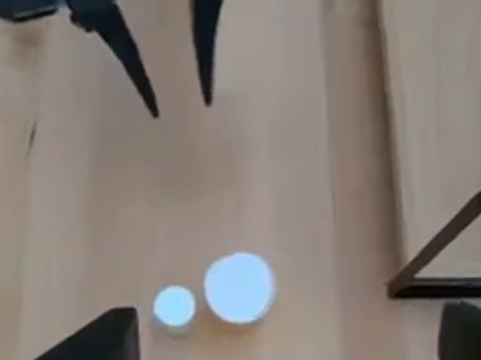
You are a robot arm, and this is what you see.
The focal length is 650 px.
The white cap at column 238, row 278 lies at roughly 16.5 inches from the camera.
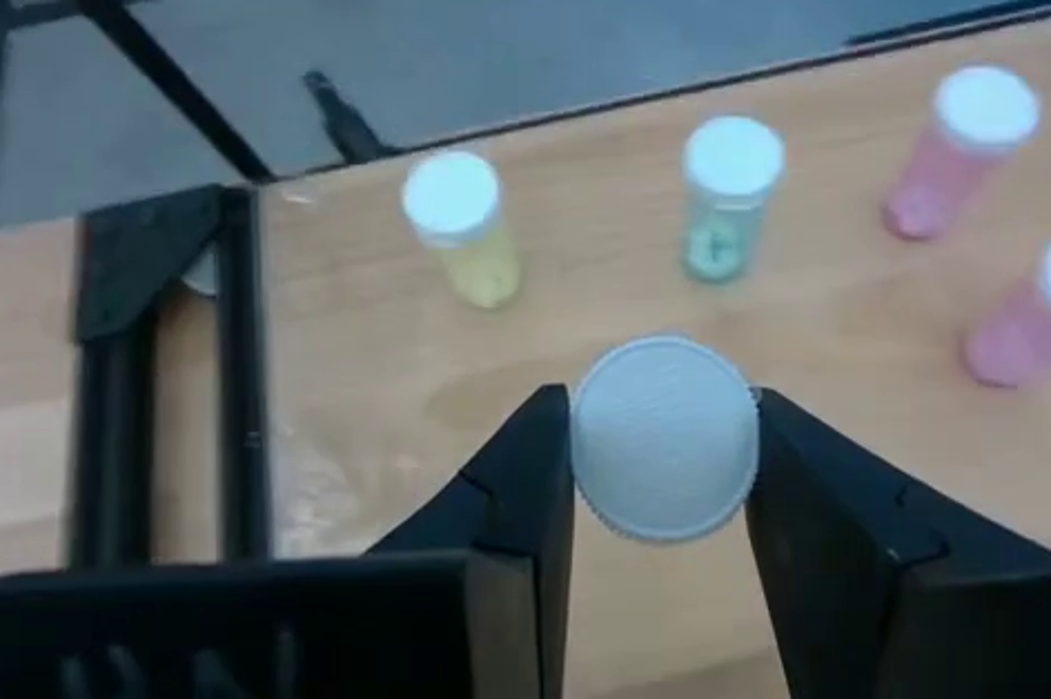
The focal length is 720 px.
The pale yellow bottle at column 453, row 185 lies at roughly 7.9 inches from the camera.
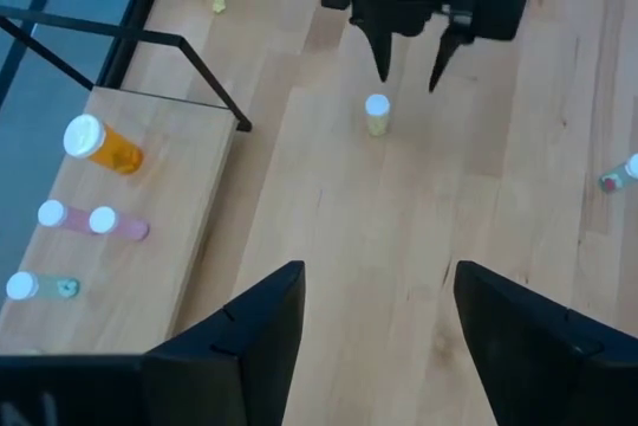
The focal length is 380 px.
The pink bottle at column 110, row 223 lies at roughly 14.6 inches from the camera.
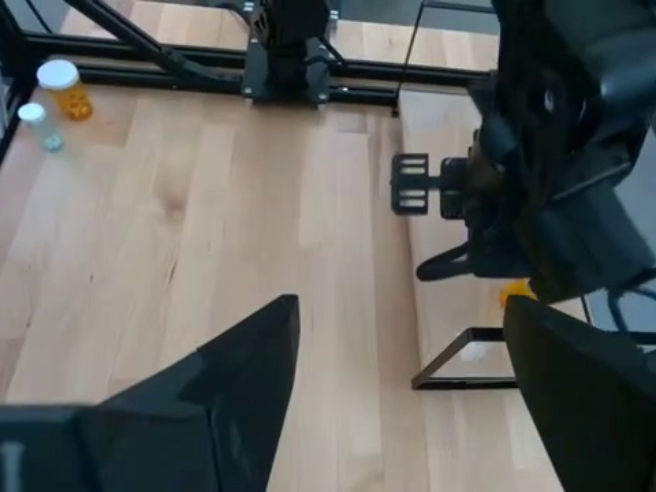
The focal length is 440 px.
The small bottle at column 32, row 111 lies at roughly 20.6 inches from the camera.
